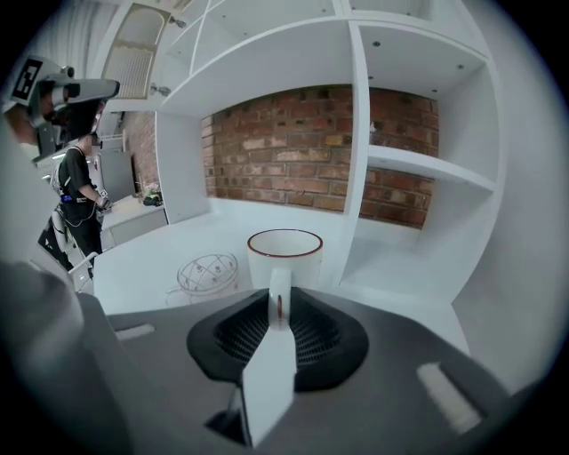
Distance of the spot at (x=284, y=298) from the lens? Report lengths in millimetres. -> Approximately 98mm.
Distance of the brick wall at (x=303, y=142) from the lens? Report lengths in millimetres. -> Approximately 464mm.
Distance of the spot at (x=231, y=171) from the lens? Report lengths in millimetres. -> Approximately 652mm.
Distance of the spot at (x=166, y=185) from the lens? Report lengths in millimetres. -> Approximately 481mm.
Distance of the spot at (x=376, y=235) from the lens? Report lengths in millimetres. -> Approximately 389mm.
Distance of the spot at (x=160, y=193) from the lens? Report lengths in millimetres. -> Approximately 1101mm.
